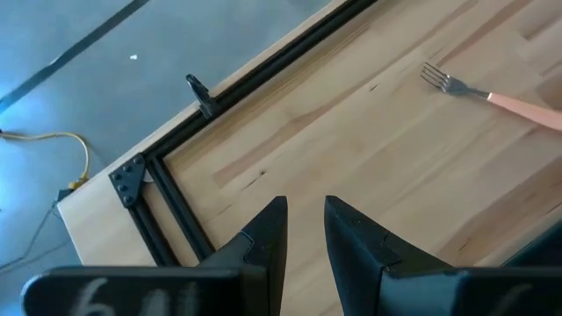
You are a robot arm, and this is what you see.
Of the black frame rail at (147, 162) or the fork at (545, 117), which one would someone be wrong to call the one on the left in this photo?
the fork
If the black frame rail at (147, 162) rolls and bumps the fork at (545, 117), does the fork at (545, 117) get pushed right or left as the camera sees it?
right
